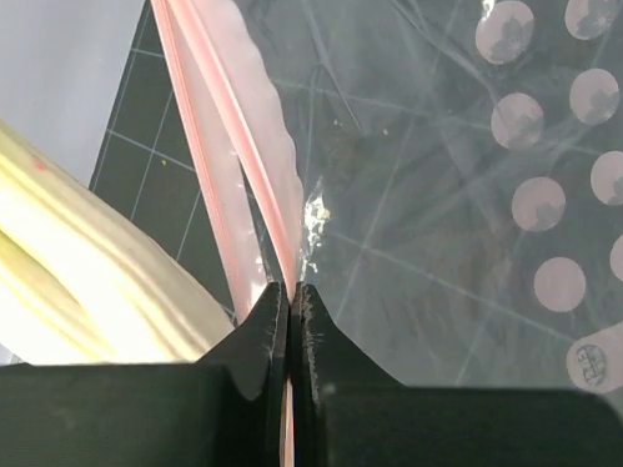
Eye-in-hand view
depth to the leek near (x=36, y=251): 142 millimeters
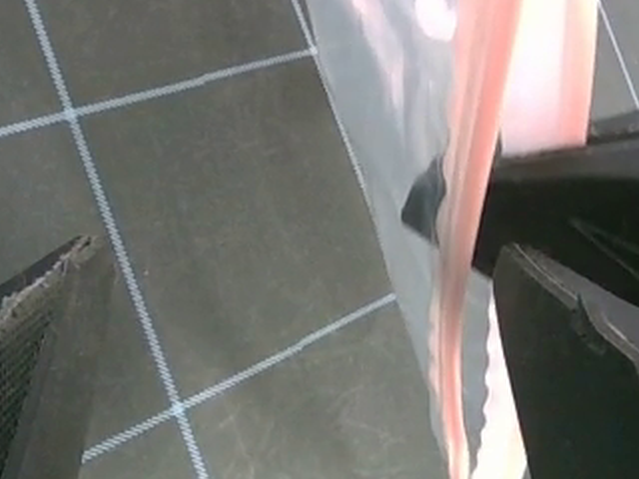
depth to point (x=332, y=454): 304 millimeters
